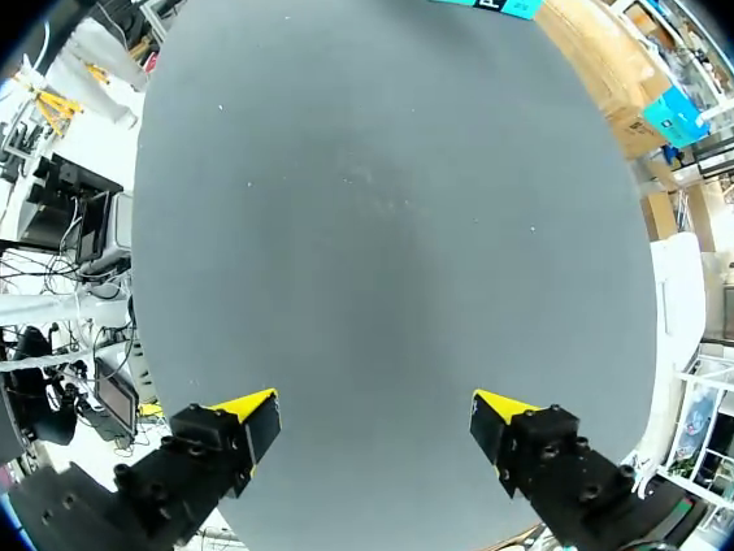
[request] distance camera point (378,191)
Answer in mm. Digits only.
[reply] 236
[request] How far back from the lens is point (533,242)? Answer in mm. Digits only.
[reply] 242
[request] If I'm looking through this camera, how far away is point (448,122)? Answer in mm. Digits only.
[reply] 246
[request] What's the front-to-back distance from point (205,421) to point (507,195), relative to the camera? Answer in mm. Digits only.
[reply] 183
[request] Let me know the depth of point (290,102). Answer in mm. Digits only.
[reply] 237
